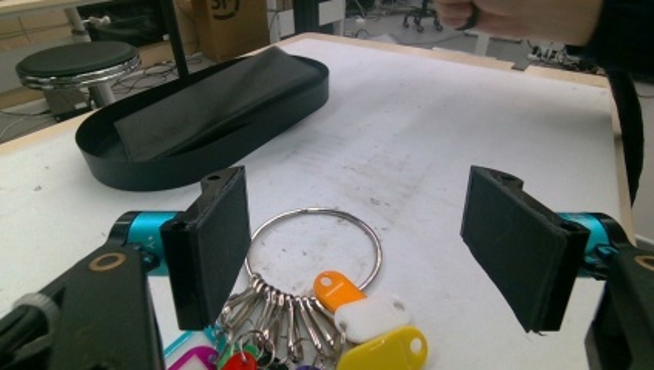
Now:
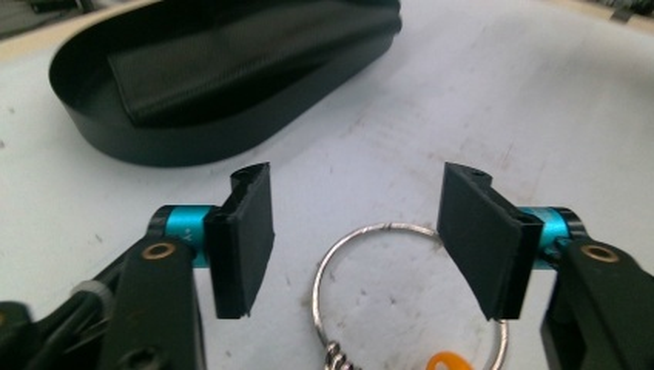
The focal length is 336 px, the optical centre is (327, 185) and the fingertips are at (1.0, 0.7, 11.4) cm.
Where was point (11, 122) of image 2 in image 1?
[46, 174]
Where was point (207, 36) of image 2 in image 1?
[186, 102]
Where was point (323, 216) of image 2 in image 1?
[259, 209]
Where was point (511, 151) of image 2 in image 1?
[407, 159]
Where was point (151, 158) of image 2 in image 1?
[143, 184]
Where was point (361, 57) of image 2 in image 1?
[299, 109]
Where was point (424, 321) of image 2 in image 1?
[325, 262]
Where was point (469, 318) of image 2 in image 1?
[357, 258]
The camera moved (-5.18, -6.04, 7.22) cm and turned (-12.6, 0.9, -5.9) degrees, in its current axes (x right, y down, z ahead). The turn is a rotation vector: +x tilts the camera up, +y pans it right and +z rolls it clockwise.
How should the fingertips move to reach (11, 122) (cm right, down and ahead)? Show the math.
Same point in image 1: (46, 174)
Lens distortion: small
With the camera's turn undone = (46, 174) rotated by (12.6, -0.9, 5.9) degrees = (31, 66)
Shift in y = 66 - 122 = -56 px
Pixels from centre = 66 - 185 = -119 px
Depth = (focal length * move down - pixels from centre * move ahead) / shift = (336 * (-6.04) - (-119) * 7.22) / (-56) = (-2029.44 - (-859.18)) / (-56) = -1170.26 / (-56) = 20.9 cm
Right of the camera = (x - centre x) * depth / focal length = (11 - 327) * 20.9 / 336 = -19.7 cm
Down from the camera = (y - centre y) * depth / focal length = (122 - 185) * 20.9 / 336 = -3.9 cm
From the fingertips = (right, down, depth) - fingertips = (-19.7, -3.9, 20.9) - (1.0, 0.7, 11.4) = (-20.7, -4.6, 9.5) cm
Would the fingertips close on that exact spot? no
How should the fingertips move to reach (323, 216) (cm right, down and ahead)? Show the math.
Same point in image 1: (259, 209)
Lens distortion: small
With the camera's turn undone = (259, 209) rotated by (12.6, -0.9, 5.9) degrees = (254, 127)
Shift in y = 127 - 216 = -89 px
Pixels from centre = 127 - 185 = -58 px
Depth = (focal length * move down - pixels from centre * move ahead) / shift = (336 * (-6.04) - (-58) * 7.22) / (-89) = (-2029.44 - (-418.76)) / (-89) = -1610.68 / (-89) = 18.1 cm
Right of the camera = (x - centre x) * depth / focal length = (323 - 327) * 18.1 / 336 = -0.2 cm
Down from the camera = (y - centre y) * depth / focal length = (216 - 185) * 18.1 / 336 = 1.7 cm
From the fingertips = (right, down, depth) - fingertips = (-0.2, 1.7, 18.1) - (1.0, 0.7, 11.4) = (-1.2, 1.0, 6.7) cm
Would the fingertips close on that exact spot? no
